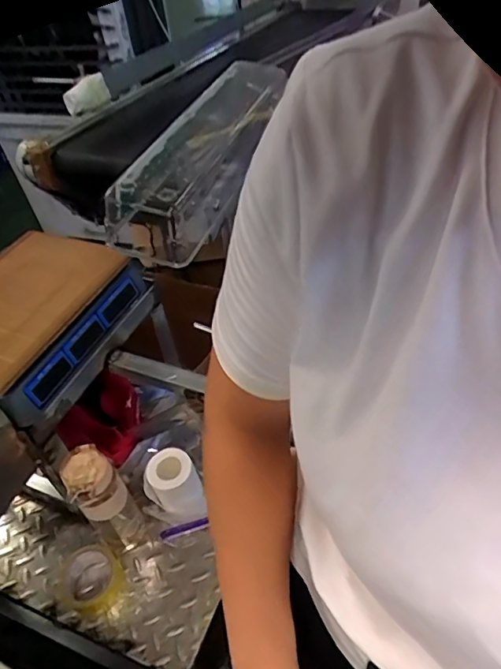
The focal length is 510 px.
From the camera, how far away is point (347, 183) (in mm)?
217

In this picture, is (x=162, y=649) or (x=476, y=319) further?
(x=162, y=649)

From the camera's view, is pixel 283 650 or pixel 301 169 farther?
pixel 283 650

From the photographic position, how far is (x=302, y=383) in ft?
0.95

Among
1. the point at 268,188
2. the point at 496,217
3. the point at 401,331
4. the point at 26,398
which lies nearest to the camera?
the point at 496,217

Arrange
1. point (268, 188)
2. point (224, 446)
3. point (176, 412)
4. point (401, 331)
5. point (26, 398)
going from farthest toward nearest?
point (176, 412) → point (26, 398) → point (224, 446) → point (268, 188) → point (401, 331)

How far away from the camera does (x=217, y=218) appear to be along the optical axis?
0.46 meters

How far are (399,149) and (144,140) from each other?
48.23 inches

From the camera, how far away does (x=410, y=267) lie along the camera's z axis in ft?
0.71

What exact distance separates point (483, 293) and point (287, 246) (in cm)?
9.0

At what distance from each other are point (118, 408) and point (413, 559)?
853mm

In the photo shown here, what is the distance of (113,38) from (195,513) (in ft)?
5.37

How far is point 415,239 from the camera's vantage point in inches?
8.41

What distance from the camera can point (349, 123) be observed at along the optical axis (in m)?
0.21

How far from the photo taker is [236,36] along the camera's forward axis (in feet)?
6.23

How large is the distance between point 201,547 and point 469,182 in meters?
0.80

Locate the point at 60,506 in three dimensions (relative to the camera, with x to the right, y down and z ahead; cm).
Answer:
(-34.6, 31.3, 93.0)

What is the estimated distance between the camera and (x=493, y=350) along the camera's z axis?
208 mm

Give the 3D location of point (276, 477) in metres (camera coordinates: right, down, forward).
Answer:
(0.020, 0.114, 0.406)

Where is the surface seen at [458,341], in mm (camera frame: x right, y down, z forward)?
(87, 3, 214)

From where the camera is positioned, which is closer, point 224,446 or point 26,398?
point 224,446

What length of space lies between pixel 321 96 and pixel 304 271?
76mm

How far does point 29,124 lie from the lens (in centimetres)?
199.3
